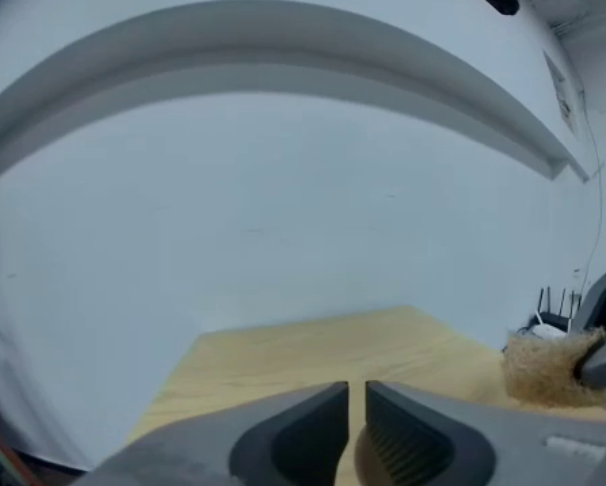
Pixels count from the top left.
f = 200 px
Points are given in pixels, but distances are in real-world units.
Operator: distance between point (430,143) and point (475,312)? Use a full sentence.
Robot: The distance from point (430,143) to point (475,312) is 65.3 centimetres.
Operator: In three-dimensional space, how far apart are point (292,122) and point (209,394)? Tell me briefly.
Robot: Straight-line distance, point (292,122) to point (209,394): 56.9 centimetres.
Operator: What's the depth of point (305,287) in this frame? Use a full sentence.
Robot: The photo places point (305,287) at a depth of 50.1 centimetres.
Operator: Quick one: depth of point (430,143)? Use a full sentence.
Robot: The z-distance from the camera to point (430,143) is 54.1 centimetres.
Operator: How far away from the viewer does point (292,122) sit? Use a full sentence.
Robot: In this image, the depth of point (292,122) is roughly 48.1 centimetres.
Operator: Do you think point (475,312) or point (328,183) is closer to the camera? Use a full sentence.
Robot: In this photo, of point (475,312) and point (328,183), the one closer to the camera is point (328,183).
